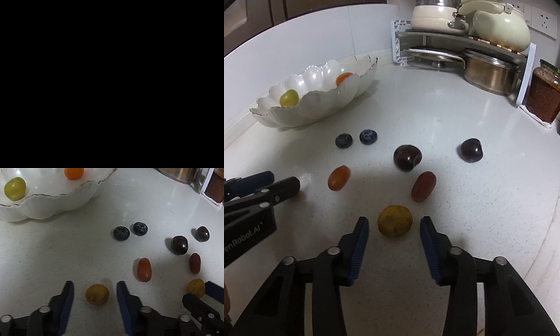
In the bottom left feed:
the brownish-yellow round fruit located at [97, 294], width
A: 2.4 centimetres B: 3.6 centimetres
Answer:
A
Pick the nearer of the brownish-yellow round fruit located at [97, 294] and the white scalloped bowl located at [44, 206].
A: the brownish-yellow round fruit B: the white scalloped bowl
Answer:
A
